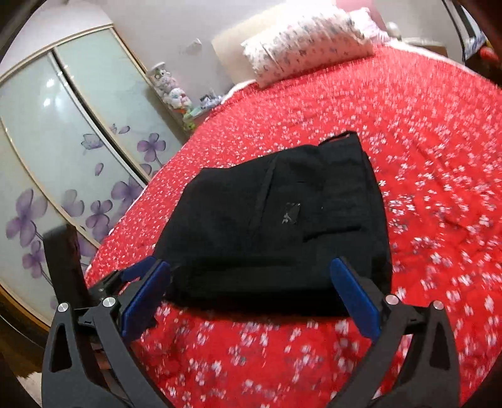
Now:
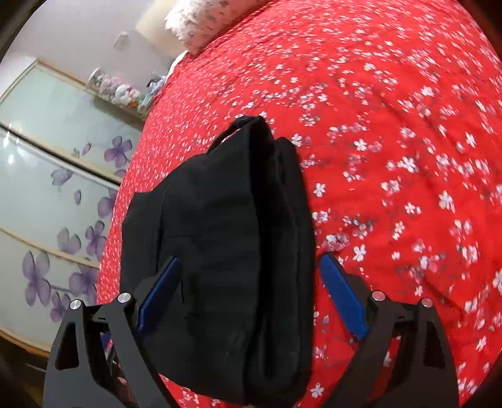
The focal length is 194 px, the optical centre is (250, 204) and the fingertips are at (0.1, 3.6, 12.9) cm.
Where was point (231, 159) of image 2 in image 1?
[351, 145]
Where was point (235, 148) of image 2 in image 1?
[352, 141]
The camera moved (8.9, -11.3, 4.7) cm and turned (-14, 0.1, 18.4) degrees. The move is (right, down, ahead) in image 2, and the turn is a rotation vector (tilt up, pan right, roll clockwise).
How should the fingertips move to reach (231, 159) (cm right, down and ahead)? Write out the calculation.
In image 1: (351, 145)
Lens distortion: too large to triangulate
Estimated depth ≈ 12.7 cm
Right of the camera = (x − centre x) × depth ÷ focal length = (231 − 250) × 12.7 ÷ 194 = -1.2 cm
Down from the camera = (y − centre y) × depth ÷ focal length = (159 − 204) × 12.7 ÷ 194 = -2.9 cm
From the fingertips = (right, down, depth) − fingertips = (-1.2, -2.9, 12.7) − (0.1, 3.6, 12.9) = (-1.3, -6.5, -0.2) cm
Between the fingers? no
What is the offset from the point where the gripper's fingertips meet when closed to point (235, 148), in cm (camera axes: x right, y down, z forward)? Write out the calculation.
In image 1: (352, 141)
Lens distortion: too large to triangulate
Estimated depth ≈ 12.7 cm
Right of the camera = (x − centre x) × depth ÷ focal length = (235 − 250) × 12.7 ÷ 194 = -1.0 cm
Down from the camera = (y − centre y) × depth ÷ focal length = (148 − 204) × 12.7 ÷ 194 = -3.7 cm
From the fingertips = (right, down, depth) − fingertips = (-1.0, -3.7, 12.7) − (0.1, 3.6, 12.9) = (-1.1, -7.3, -0.2) cm
Between the fingers? no
